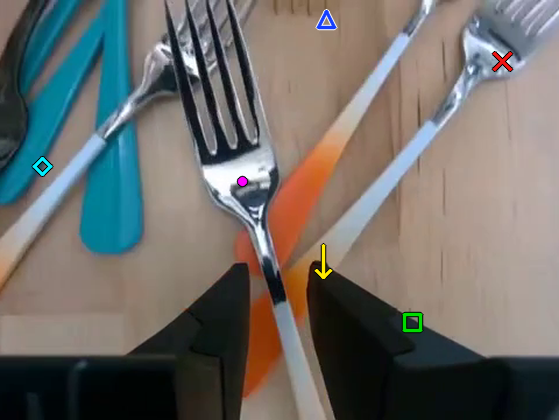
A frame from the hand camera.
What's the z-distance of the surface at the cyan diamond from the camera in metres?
0.118 m
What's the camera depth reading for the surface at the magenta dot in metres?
0.123 m
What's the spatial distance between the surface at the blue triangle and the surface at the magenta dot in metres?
0.066 m
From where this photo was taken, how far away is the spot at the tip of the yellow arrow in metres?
0.096 m
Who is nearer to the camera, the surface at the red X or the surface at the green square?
the surface at the green square
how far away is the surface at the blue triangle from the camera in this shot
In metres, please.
0.136 m
